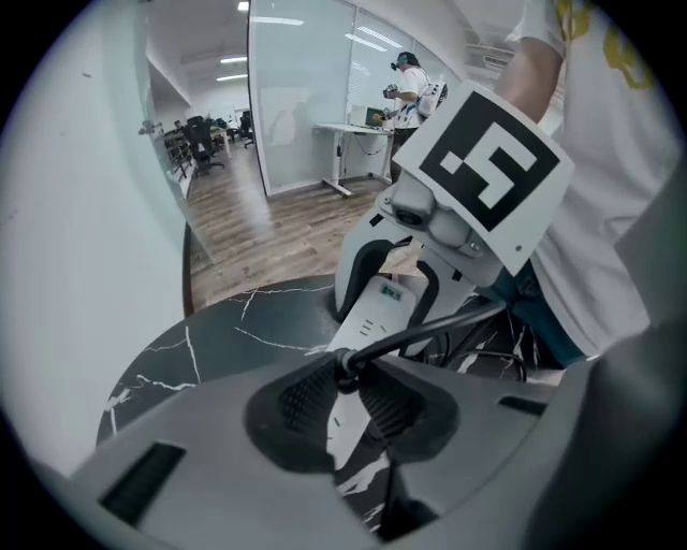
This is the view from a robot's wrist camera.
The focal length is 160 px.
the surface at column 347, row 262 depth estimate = 144 mm.
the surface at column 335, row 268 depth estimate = 1180 mm.
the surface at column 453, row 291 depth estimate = 99 mm.
